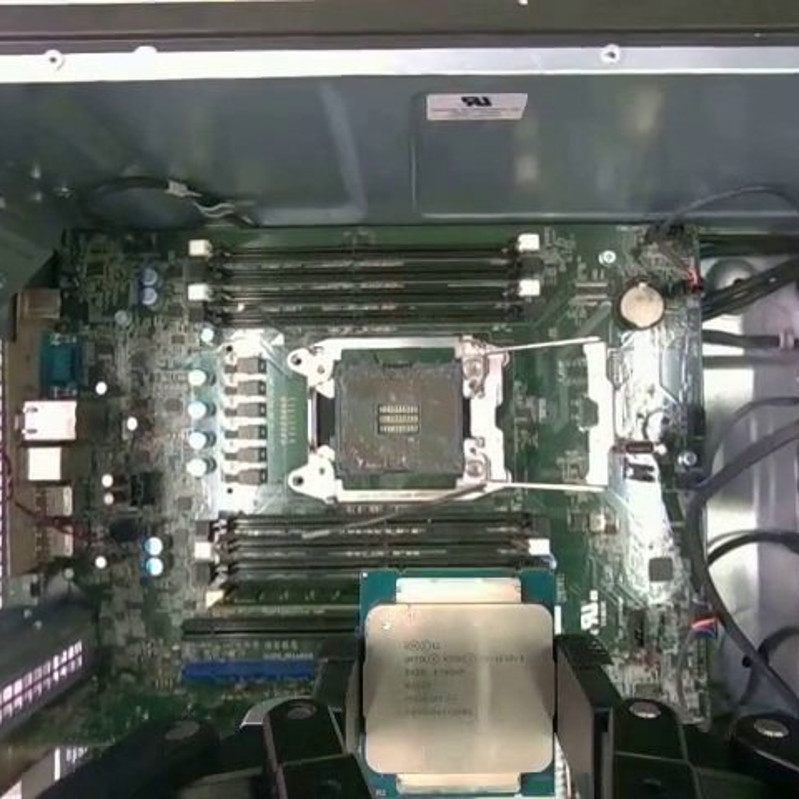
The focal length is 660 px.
**In a re-render with exponential distance fog, which would show stronger contrast, the cpu or the open socket?**
the cpu

**If the board at <563, 375> were pushed a little toward the right edge of the frame, would it get farther from the centre?**
yes

**Cropping slivers off the image's upper edge, which object is lost sooner, the open socket or the cpu?**
the open socket

**A robot ignoring depth compares the image sizes of the open socket and the cpu. Would it underestimate or overestimate the true size of the open socket relative to the cpu?**
underestimate

